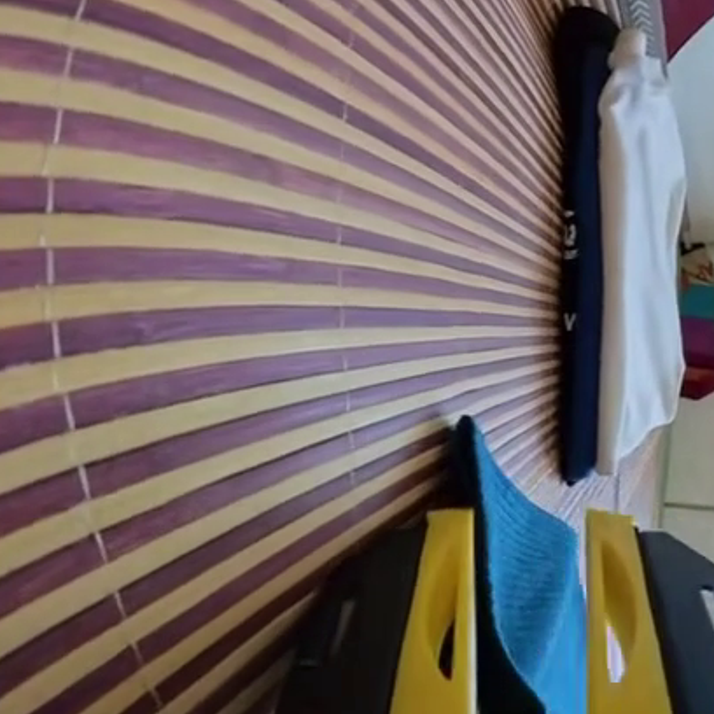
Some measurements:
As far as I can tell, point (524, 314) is 27.6 cm from the camera.
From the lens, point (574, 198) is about 32.8 cm away.
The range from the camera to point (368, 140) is 14.5 cm.
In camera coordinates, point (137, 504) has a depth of 8.6 cm.
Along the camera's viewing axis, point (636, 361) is 40.2 cm out.
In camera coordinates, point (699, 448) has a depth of 137.1 cm.
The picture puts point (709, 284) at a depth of 137.0 cm.
